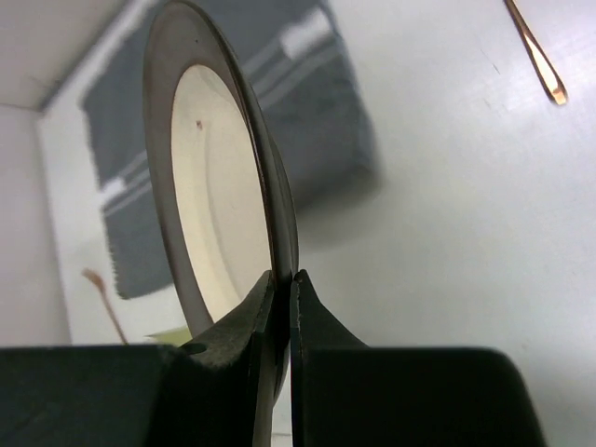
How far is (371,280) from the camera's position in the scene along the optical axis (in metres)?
0.38

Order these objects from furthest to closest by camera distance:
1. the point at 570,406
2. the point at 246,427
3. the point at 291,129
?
the point at 291,129 > the point at 570,406 > the point at 246,427

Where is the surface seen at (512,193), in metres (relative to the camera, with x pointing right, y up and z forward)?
(0.173, 0.027, 0.297)

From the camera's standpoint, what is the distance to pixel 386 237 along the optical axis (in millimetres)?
364

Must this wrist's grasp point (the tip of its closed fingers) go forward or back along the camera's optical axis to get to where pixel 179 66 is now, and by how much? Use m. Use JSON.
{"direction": "forward", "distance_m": 0.065}

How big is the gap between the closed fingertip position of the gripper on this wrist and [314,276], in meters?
0.27

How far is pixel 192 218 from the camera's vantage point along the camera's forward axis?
280 millimetres

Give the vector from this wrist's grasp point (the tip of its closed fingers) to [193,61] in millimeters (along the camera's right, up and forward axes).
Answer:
(-53, 110, 52)

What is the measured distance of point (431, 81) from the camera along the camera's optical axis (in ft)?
1.08

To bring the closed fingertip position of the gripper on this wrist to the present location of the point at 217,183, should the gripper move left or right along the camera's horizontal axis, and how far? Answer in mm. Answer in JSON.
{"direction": "left", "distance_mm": 49}

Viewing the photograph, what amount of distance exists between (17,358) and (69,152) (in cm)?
88.6

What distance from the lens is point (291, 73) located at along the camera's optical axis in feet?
1.35

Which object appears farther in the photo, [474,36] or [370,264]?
[370,264]

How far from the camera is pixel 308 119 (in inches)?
15.85

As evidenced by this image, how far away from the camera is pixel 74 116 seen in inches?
29.46

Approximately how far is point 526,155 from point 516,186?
0.03 meters

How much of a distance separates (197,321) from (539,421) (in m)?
0.28

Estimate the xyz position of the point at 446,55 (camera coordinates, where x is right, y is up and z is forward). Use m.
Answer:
(0.129, 0.150, 0.321)

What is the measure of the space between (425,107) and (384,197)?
0.09m

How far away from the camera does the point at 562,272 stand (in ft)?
0.92

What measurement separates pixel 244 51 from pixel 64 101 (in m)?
0.54

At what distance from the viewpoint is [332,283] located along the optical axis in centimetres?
40.2

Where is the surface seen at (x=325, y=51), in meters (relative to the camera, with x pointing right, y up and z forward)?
(0.027, 0.182, 0.382)

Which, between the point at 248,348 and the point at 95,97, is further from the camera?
the point at 95,97

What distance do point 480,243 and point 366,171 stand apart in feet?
0.40

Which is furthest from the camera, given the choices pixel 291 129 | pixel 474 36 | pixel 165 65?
pixel 291 129

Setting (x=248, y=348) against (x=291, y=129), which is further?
(x=291, y=129)
